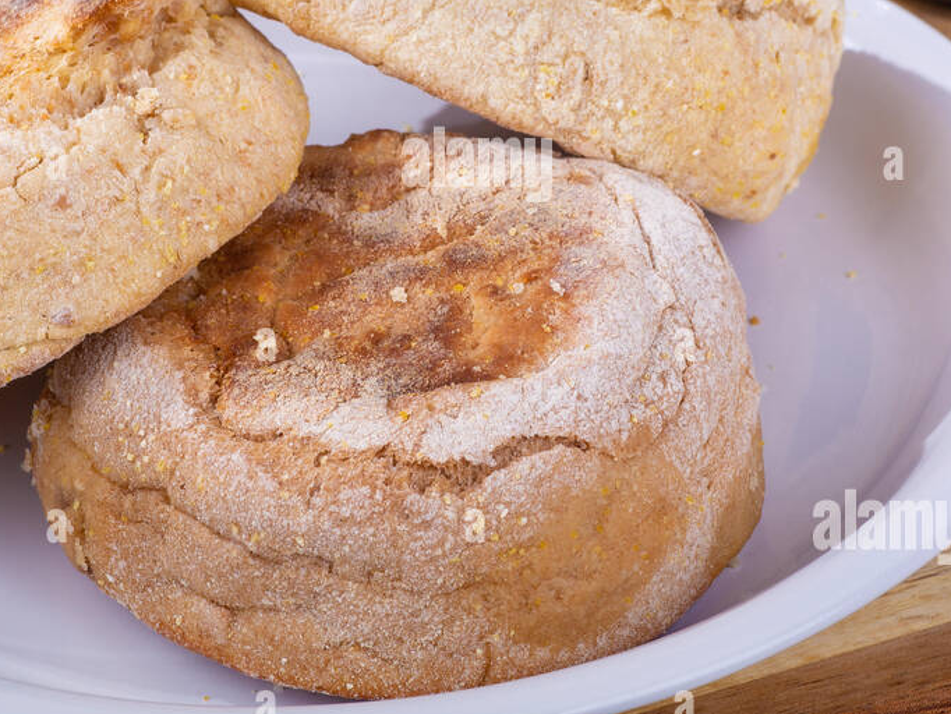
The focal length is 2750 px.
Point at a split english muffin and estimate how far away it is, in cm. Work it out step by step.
Pixel: (416, 426)
Edge pixels: (46, 502), (748, 360)
Span in pixels = √((748 - 46)² + (502 - 360)²) = 716 px
True span ≈ 8.9 cm
Distance from the camera = focal length × true span / span in pixels = 2750 × 8.9 / 716 = 34.2 cm
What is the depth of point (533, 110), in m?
0.356
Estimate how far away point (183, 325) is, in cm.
35.5
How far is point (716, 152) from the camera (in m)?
0.369
